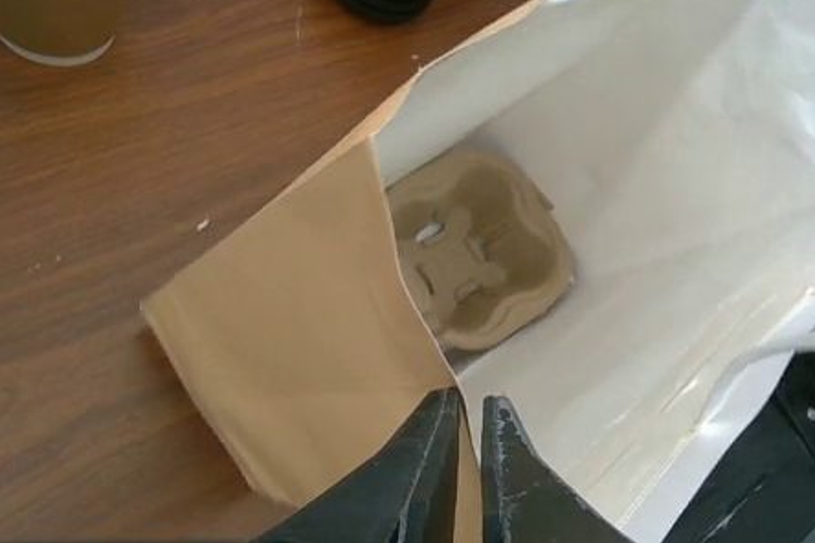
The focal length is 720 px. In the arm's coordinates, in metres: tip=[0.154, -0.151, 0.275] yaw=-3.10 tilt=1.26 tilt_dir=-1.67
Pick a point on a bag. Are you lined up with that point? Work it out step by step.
Bag: at (637, 142)
Where the gripper would land, going straight down: (276, 508)
Error right in the picture ~ 0.123 m
Error up in the picture ~ 0.159 m
Picture right, in the arm's axes = (cos(yaw), sin(yaw)) = (cos(-3.10), sin(-3.10)) = (-0.999, -0.042)
Picture up, in the arm's axes = (-sin(yaw), cos(yaw)) = (0.042, -0.999)
Move = error right * picture right + error up * picture up = 0.123 * (-0.999, -0.042) + 0.159 * (0.042, -0.999) = (-0.116, -0.164) m
Goal = tip + move = (0.154, -0.151) + (-0.116, -0.164) = (0.038, -0.315) m
Distance to move = sqrt((-0.116)**2 + (-0.164)**2) = 0.201 m
Lined up (within 0.02 m)? 0.201 >= 0.02, so no
